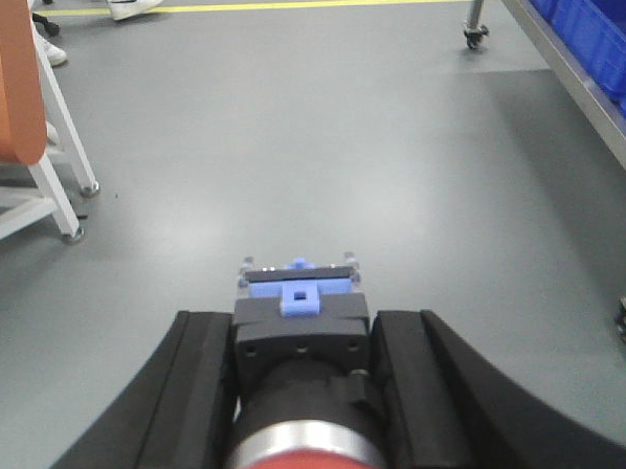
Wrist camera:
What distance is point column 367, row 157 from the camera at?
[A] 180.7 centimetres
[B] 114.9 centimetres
A

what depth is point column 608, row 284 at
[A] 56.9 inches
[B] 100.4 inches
A

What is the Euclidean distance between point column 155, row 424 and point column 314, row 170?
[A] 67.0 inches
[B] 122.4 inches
A

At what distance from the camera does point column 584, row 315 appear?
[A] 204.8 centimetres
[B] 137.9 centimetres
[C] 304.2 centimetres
B

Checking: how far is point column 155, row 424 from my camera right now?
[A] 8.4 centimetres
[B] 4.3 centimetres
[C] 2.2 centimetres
A

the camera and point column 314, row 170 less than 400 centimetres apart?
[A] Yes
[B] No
A

